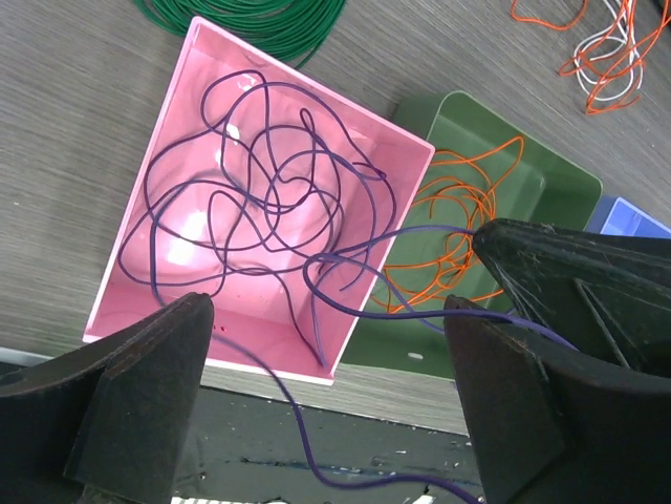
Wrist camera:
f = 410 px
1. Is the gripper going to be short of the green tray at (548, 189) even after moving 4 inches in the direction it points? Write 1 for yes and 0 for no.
1
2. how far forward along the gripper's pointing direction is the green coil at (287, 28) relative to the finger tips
7.6 inches
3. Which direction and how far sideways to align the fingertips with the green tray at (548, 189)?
8.0 inches to the right
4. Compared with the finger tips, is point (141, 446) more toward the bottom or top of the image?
bottom
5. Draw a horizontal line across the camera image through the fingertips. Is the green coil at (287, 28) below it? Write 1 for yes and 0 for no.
0
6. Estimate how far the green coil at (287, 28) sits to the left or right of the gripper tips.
1.0 inches to the left
